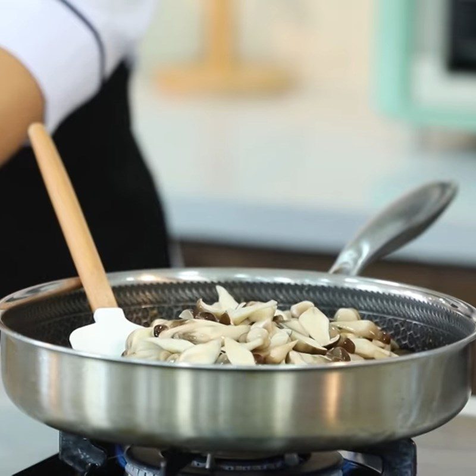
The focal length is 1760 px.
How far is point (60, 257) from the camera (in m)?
1.78
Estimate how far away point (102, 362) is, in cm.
104.4
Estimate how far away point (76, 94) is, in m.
1.67
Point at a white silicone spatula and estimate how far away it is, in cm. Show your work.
Location: (81, 254)
Endpoints: (38, 124), (113, 354)
Apparent size = √((113 − 38)² + (354 − 124)²) = 242 px
True size ≈ 17.4 cm
Distance = focal length × true size / apparent size = 1760 × 17.4 / 242 = 126.5 cm
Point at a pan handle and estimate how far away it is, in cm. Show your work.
Location: (394, 226)
Endpoints: (329, 272), (455, 184)
Apparent size = √((455 − 329)² + (272 − 184)²) = 154 px
True size ≈ 12.4 cm
Distance = focal length × true size / apparent size = 1760 × 12.4 / 154 = 141.7 cm
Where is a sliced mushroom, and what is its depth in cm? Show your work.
Location: (213, 332)
Endpoints: (174, 336), (249, 329)
Apparent size = √((249 − 174)² + (336 − 329)²) = 75 px
True size ≈ 4.9 cm
Distance = focal length × true size / apparent size = 1760 × 4.9 / 75 = 115.0 cm
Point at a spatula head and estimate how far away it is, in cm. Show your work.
Location: (104, 333)
Endpoints: (71, 346), (133, 322)
Apparent size = √((133 − 71)² + (346 − 322)²) = 66 px
True size ≈ 4.5 cm
Distance = focal length × true size / apparent size = 1760 × 4.5 / 66 = 120.0 cm
